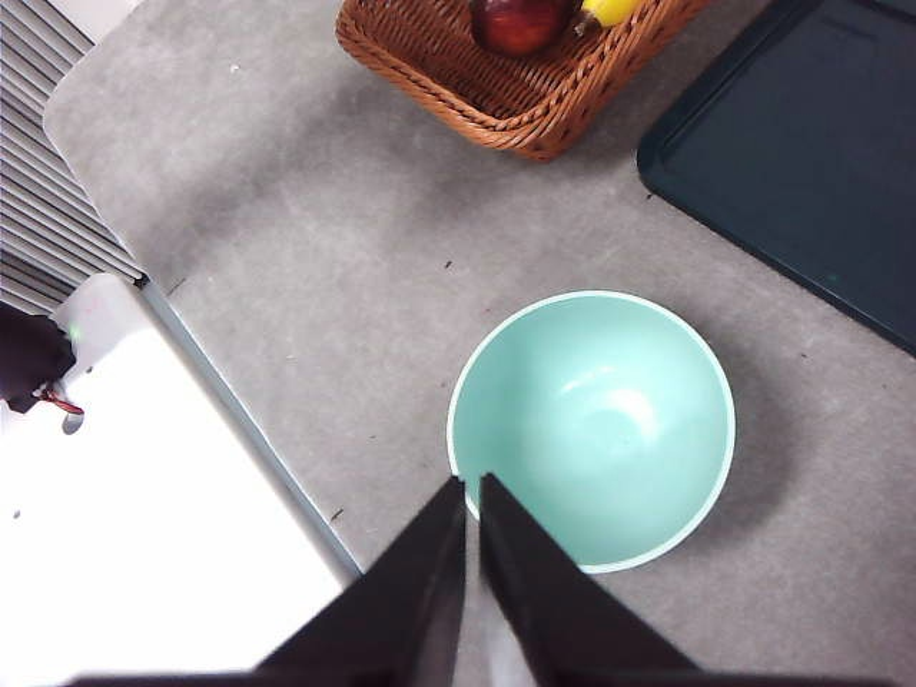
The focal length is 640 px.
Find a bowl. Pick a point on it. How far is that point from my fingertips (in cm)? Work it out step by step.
Where the fingertips would meet: at (474, 496), depth ≈ 12.3 cm
Bowl: at (593, 404), depth ≈ 32.4 cm
Forward = object depth − fingertip depth = 32.4 − 12.3 = 20.1 cm
Right of the fingertips ≈ 6.1 cm
Down from the fingertips ≈ 0.2 cm
Distance = √(forward² + right² + down²) = √(20.1² + 6.1² + 0.2²) = 21.0 cm
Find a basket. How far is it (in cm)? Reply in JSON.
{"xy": [475, 79], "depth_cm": 42.9}
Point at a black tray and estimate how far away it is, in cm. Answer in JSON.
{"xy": [787, 149], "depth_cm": 34.0}
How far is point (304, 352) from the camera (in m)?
0.404
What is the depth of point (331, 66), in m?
0.500
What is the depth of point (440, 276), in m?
0.390
